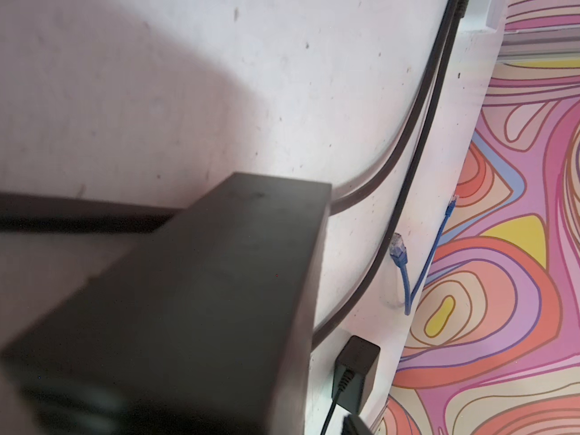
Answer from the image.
Q1. Width across the black plug at column 357, row 358, please. Round it.
A1. 1 in

